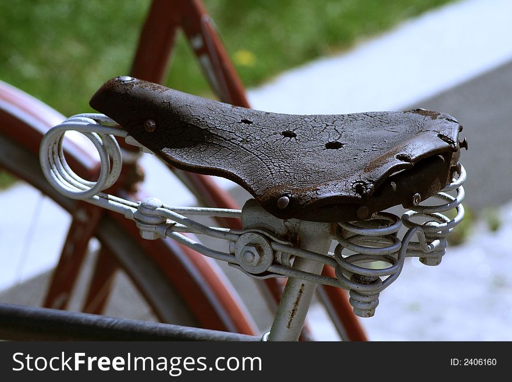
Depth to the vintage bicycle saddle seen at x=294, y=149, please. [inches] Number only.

33.6

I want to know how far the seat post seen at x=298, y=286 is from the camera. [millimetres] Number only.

845

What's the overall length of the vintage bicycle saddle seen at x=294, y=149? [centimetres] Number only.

26.9

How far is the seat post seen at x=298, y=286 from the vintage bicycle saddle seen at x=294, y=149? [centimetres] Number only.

10.0

